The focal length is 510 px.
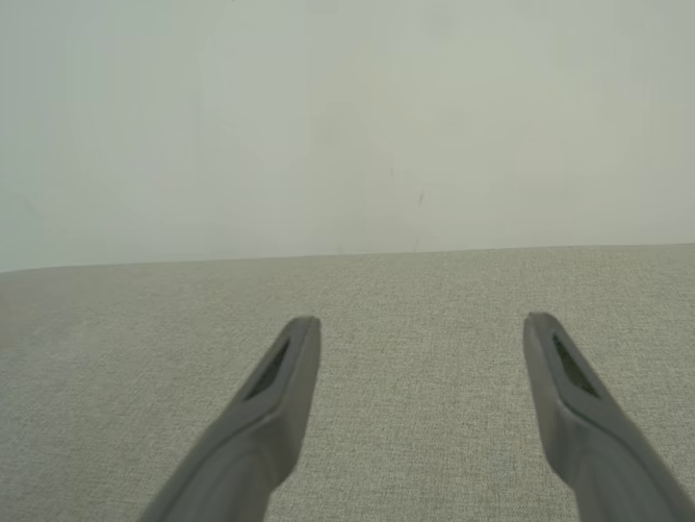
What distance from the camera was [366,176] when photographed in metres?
0.64

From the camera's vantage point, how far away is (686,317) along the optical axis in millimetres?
282

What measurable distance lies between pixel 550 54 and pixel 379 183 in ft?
0.79

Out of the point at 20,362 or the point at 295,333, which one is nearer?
the point at 295,333

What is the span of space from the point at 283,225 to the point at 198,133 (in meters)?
0.15

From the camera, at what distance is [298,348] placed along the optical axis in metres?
0.10

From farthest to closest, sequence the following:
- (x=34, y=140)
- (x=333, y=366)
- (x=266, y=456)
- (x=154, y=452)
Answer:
(x=34, y=140) → (x=333, y=366) → (x=154, y=452) → (x=266, y=456)

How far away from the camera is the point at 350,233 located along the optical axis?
2.242 ft

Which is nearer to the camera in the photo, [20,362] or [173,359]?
[173,359]

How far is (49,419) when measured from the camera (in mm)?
321

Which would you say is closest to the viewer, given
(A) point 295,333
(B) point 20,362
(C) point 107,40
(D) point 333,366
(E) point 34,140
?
(A) point 295,333

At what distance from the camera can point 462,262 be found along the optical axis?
0.43 m

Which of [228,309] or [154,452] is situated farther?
[228,309]

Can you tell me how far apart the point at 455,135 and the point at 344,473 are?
45.0 centimetres

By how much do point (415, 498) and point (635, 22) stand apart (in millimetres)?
513

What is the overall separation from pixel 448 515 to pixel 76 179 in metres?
0.74

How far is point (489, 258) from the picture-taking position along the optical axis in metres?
0.43

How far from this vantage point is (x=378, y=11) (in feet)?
1.86

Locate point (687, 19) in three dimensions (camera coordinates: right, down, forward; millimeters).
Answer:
(334, -243, 471)

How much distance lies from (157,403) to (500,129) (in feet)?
1.48

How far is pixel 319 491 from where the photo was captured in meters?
0.23

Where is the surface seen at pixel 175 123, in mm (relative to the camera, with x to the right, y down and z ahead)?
(-209, -169, 698)

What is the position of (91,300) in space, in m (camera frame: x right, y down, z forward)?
(-0.218, 0.036, 0.479)
